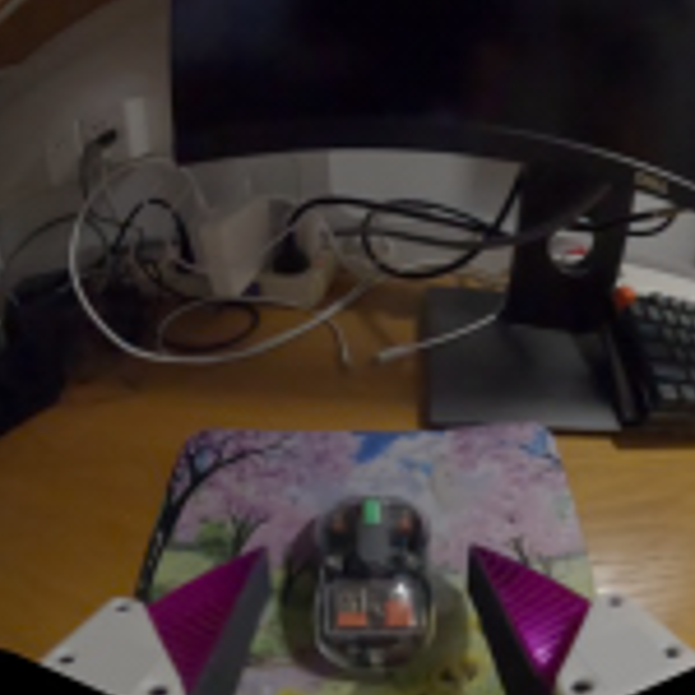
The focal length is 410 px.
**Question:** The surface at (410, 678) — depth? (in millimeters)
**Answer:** Estimated at 142 mm.

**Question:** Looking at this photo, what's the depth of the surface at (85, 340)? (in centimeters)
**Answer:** Looks like 39.9 cm.

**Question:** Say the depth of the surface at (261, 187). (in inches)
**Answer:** The depth is 16.3 in.

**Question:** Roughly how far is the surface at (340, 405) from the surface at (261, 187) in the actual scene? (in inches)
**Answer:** The distance is about 10.4 in.

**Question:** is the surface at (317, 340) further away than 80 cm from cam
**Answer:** no

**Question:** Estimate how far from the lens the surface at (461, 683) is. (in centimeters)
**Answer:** Its depth is about 13.7 cm.

